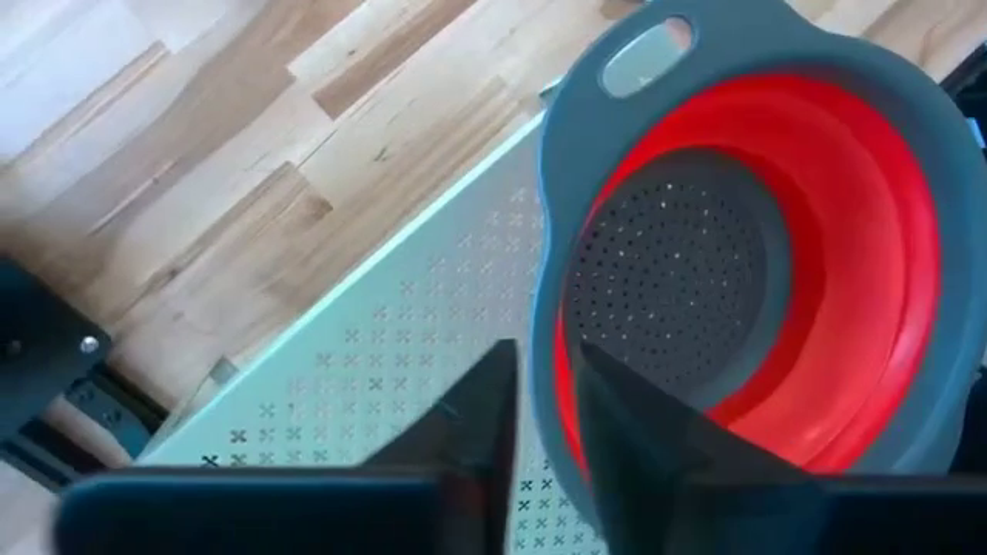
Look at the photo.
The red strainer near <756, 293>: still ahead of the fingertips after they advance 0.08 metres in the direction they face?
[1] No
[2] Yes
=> [2] Yes
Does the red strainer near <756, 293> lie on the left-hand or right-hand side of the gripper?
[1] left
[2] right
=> [2] right
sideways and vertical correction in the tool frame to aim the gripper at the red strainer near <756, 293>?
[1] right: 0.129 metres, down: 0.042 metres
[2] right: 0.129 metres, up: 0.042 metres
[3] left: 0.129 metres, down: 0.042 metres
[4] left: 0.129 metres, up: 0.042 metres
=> [1] right: 0.129 metres, down: 0.042 metres
